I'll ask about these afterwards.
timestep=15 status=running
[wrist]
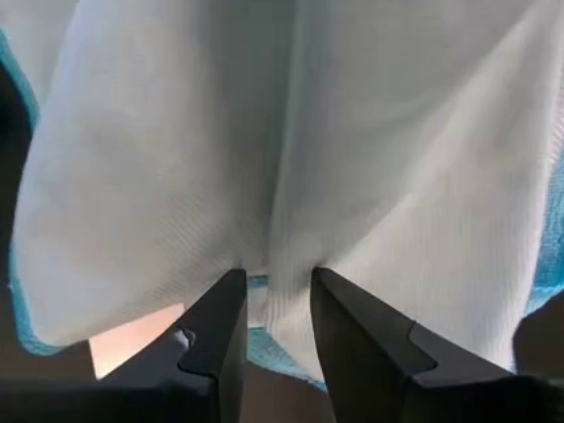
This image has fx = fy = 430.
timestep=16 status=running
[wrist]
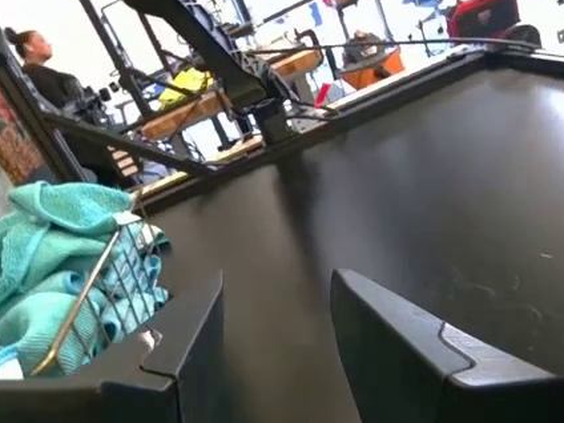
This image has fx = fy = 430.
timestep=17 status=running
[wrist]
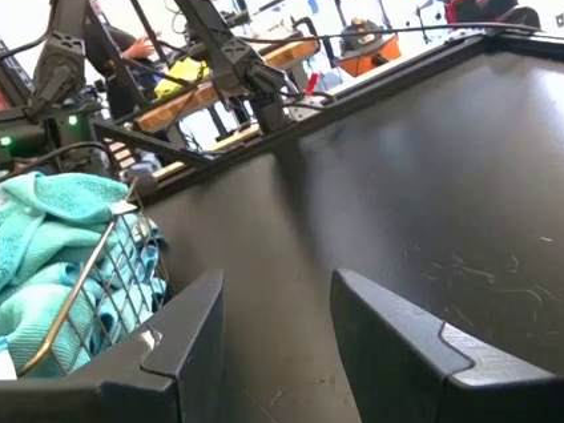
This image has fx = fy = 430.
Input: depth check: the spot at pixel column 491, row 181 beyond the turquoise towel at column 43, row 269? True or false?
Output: true
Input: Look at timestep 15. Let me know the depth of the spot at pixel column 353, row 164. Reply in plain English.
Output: Approximately 0.13 meters.
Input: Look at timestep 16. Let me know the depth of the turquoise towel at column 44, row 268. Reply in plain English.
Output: 0.29 meters.
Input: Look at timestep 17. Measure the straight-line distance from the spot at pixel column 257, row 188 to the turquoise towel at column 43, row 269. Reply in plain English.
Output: roughly 0.37 meters
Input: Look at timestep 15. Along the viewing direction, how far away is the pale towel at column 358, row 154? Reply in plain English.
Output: I'd estimate 0.13 meters.
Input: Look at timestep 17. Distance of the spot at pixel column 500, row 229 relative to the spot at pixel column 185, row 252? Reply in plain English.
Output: Straight line: 0.35 meters.
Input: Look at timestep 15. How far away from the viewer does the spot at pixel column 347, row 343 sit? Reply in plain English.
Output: I'd estimate 0.08 meters.
